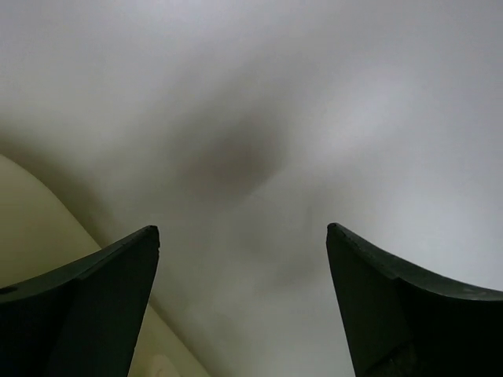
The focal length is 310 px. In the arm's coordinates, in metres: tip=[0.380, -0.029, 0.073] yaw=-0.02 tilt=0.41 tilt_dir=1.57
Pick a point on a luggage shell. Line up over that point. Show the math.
Luggage shell: pixel (39, 212)
Where the gripper would land: (245, 186)
Error right in the image ~ -0.103 m
Error up in the image ~ 0.006 m, ignoring height (the point only appears below the landing spot because of the viewpoint)
Image right, in the arm's axes = (cos(yaw), sin(yaw)) = (cos(-0.02), sin(-0.02)) = (1.000, -0.020)
Image up, in the arm's axes = (-sin(yaw), cos(yaw)) = (0.020, 1.000)
Move = error right * image right + error up * image up = -0.103 * (1.000, -0.020) + 0.006 * (0.020, 1.000) = (-0.103, 0.008) m
Goal = tip + move = (0.380, -0.029) + (-0.103, 0.008) = (0.277, -0.021) m
Distance to move = sqrt((-0.103)**2 + 0.008**2) = 0.103 m
Lined up already (within 0.02 m)? 0.103 >= 0.02, so no
